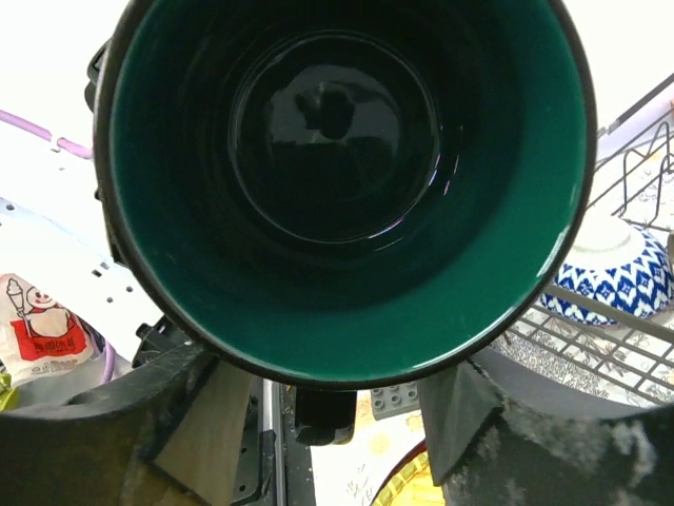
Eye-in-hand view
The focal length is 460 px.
[INFO] farther object (the bowl at pixel (610, 274) | the spot at (284, 219)): bowl at pixel (610, 274)
[INFO] farther object (the spot at (182, 466) | the spot at (2, 40)): spot at (2, 40)
[INFO] farther object (the spot at (141, 178) | the spot at (23, 25)): spot at (23, 25)
